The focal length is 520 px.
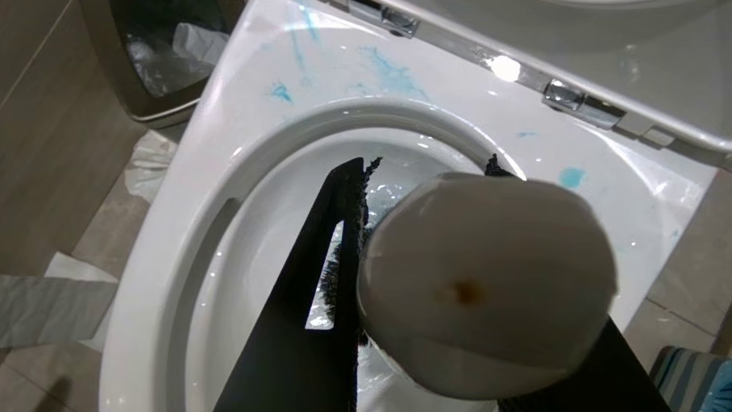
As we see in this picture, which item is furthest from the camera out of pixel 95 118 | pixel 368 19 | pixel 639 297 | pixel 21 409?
pixel 21 409

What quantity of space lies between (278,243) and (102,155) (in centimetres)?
44.2

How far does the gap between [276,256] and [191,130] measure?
16.4 cm

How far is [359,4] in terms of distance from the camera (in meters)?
0.416

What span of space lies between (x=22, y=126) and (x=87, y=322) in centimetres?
32.5

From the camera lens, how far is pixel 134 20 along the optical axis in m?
0.643

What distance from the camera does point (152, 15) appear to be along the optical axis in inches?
26.41

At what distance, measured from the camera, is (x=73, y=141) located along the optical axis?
75.7cm

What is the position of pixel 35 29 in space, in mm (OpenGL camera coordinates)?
(-389, 208, -616)

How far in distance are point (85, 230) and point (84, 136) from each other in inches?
7.48

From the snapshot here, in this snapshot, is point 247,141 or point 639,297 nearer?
point 639,297

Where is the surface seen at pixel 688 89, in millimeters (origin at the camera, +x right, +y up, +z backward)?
(204, 73, -324)

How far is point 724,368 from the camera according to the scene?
590 millimetres

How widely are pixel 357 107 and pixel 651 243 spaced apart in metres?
0.253

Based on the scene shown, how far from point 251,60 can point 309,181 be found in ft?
0.446

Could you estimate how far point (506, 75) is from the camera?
0.409 m

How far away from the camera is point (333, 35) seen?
0.434 m

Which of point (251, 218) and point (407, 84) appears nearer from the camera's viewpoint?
point (407, 84)

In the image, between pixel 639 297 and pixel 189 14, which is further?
pixel 189 14

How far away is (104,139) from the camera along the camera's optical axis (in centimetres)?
80.6

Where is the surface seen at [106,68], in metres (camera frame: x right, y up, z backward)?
(-0.292, 0.156, -0.591)

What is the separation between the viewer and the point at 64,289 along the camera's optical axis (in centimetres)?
74.2

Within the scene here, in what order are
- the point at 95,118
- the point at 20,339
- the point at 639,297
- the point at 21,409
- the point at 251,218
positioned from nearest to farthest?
1. the point at 639,297
2. the point at 251,218
3. the point at 20,339
4. the point at 95,118
5. the point at 21,409
